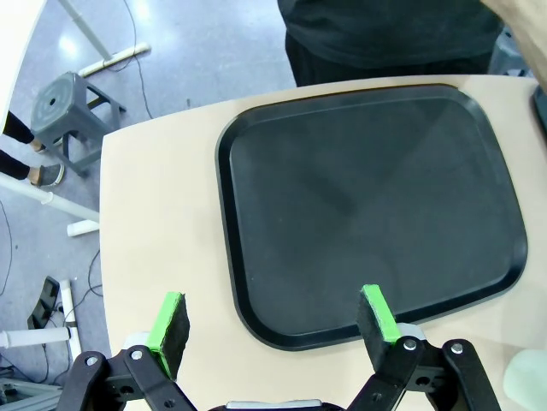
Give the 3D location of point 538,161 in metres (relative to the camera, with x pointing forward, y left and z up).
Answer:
(0.313, -0.369, 0.069)

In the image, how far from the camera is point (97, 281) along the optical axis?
1.219 metres

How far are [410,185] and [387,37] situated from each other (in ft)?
0.635

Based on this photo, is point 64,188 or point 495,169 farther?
point 64,188

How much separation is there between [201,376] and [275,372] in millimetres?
80

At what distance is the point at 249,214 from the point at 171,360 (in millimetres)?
232

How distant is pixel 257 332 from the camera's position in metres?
0.286

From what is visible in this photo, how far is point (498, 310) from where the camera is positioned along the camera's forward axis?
0.277 metres

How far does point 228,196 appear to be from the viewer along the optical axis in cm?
32.8

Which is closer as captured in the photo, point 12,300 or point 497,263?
point 497,263

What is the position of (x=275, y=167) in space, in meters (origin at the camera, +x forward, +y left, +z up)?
(0.338, -0.003, 0.048)

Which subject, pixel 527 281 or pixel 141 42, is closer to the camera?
pixel 527 281

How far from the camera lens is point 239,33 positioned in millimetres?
1487

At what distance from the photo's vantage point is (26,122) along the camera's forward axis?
1512 mm

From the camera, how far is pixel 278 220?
1.059ft

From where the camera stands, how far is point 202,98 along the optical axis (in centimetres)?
139.5

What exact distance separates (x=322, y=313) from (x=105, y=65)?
188.4 cm
